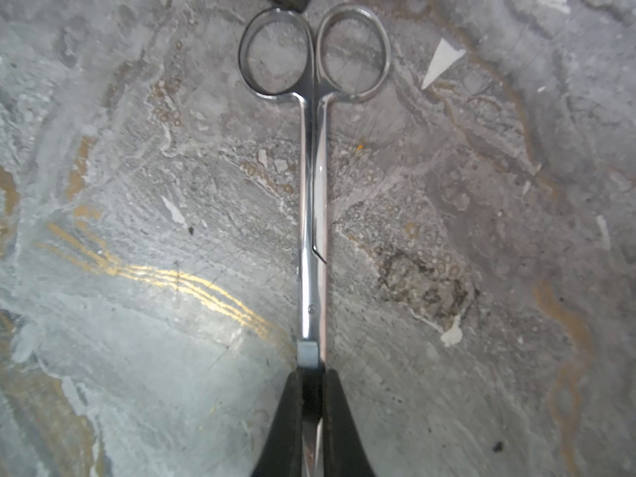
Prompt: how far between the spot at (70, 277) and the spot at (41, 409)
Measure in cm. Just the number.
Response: 4.8

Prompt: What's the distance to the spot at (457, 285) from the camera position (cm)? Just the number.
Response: 9.9

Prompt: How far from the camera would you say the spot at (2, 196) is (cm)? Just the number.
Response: 9.6

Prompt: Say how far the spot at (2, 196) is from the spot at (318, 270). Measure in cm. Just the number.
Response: 12.2

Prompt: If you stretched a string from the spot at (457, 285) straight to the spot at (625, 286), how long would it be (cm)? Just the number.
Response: 6.1

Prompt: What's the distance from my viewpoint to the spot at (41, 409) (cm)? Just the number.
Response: 9.7

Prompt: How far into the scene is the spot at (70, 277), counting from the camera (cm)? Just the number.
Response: 9.7

